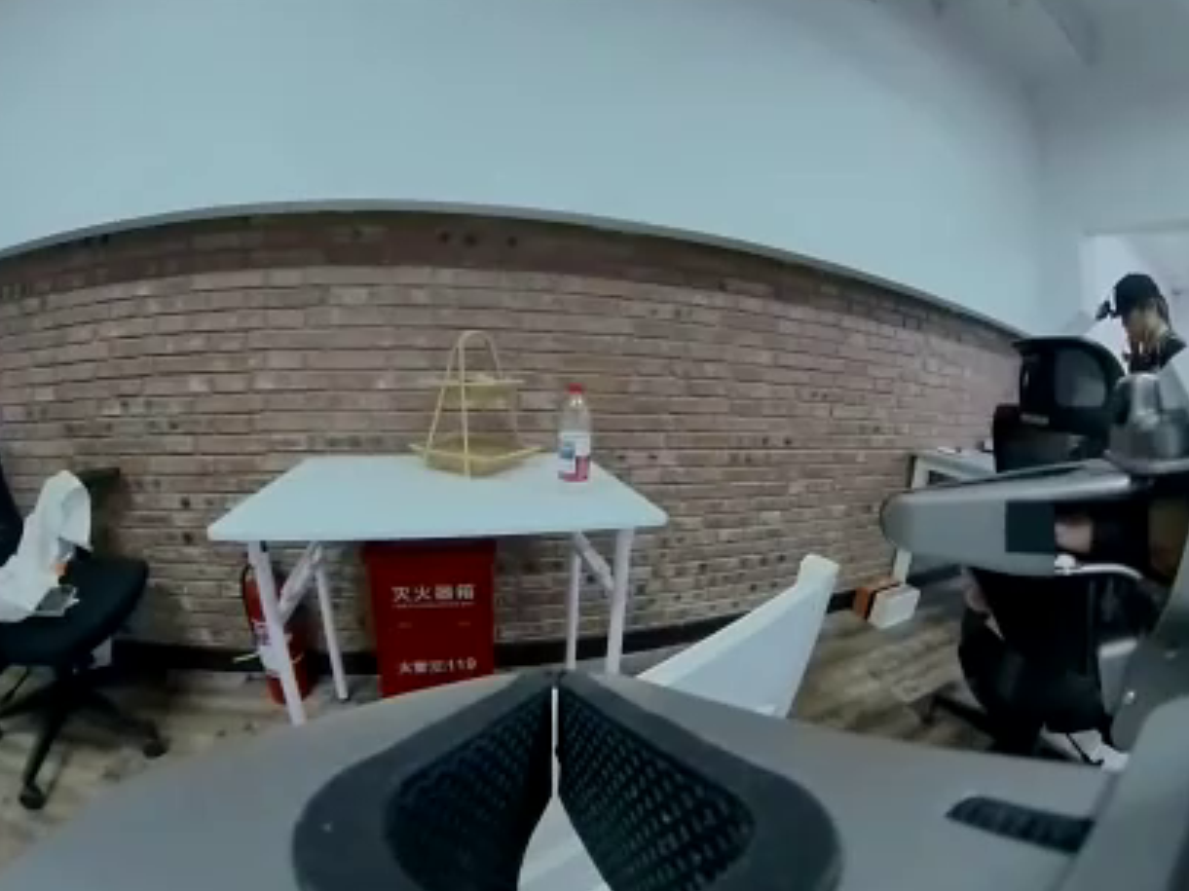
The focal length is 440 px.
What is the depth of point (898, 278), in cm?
132.1
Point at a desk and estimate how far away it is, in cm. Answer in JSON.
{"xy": [439, 498], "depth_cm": 85.0}
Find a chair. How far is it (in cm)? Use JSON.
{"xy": [761, 644], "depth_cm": 30.5}
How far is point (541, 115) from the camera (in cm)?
99.9
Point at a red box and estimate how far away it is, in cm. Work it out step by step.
Pixel: (430, 609)
Opposite edges: (371, 619), (494, 615)
Apparent span = sqrt((494 - 371)^2 + (619 - 615)^2) = 123 px
Real span: about 34.0 cm
Distance from the camera = focal length * real span / apparent span = 440 * 34.0 / 123 = 121.6 cm
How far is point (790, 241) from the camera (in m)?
1.206
